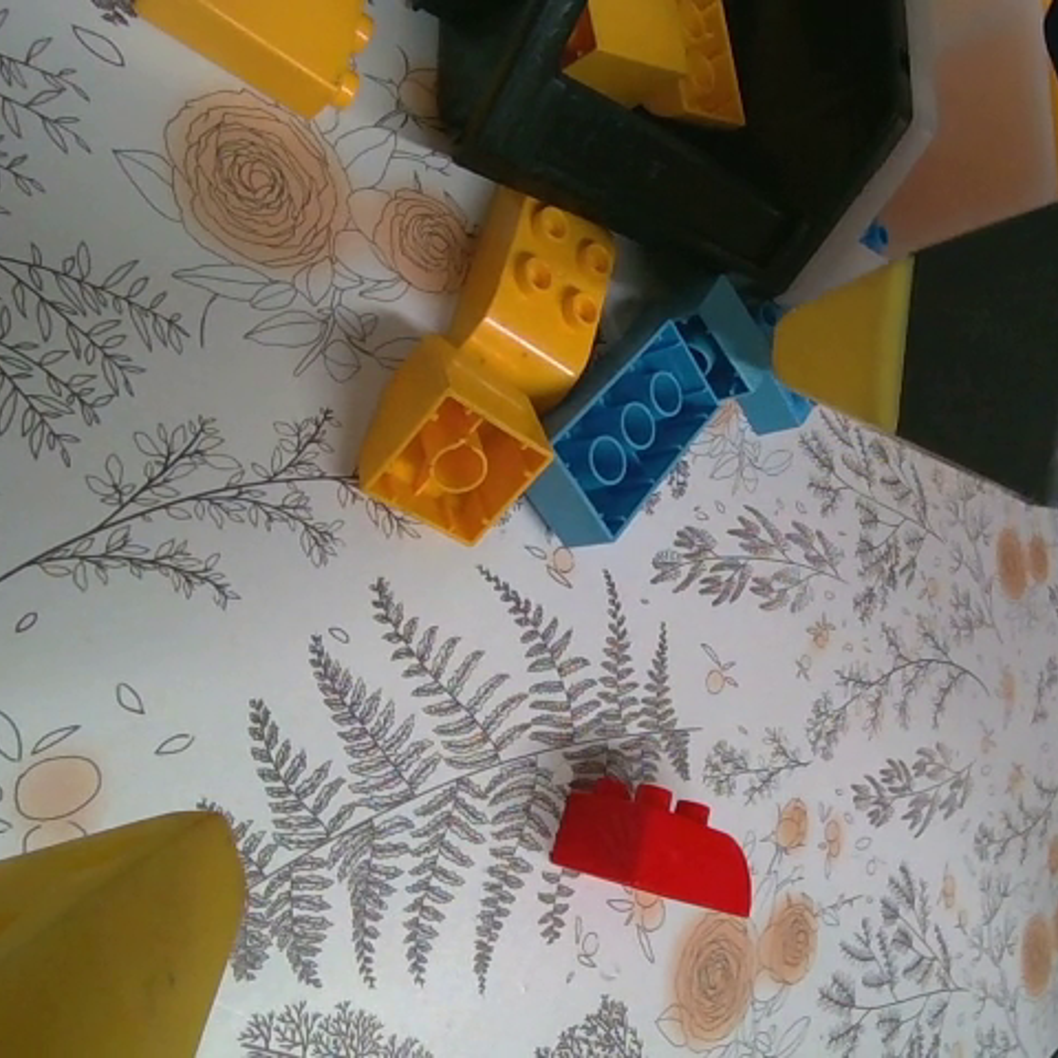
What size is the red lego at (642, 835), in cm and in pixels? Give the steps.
True size ≈ 5.0 cm
Opposite edges: (565, 813), (745, 866)
Size in pixels = √((745 − 565)² + (866 − 813)²) = 188 px
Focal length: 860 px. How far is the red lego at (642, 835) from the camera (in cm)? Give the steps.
Depth = focal length × true size ÷ size in pixels = 860 × 5.0 ÷ 188 = 22.9 cm
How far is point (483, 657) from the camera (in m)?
0.217
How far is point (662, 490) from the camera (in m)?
0.272
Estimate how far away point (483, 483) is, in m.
0.208
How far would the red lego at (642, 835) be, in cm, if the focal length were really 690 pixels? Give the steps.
Depth = focal length × true size ÷ size in pixels = 690 × 5.0 ÷ 188 = 18.4 cm
